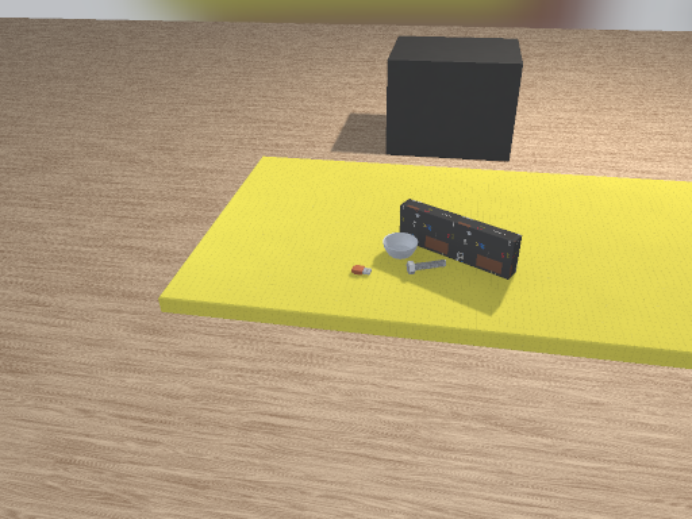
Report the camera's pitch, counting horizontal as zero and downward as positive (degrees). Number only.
34
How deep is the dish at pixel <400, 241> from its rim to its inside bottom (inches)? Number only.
0.8
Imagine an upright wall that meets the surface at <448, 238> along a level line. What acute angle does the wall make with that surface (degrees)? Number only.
0
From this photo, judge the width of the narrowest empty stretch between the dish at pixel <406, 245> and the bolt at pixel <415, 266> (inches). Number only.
0.8
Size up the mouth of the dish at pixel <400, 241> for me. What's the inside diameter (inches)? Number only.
2.1
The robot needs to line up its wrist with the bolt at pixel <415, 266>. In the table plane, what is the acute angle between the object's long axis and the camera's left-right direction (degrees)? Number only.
12
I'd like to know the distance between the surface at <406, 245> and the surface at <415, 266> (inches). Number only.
3.0
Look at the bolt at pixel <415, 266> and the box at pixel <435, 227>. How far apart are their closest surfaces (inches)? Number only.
1.0
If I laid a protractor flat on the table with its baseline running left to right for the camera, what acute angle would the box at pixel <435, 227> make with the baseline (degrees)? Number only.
38
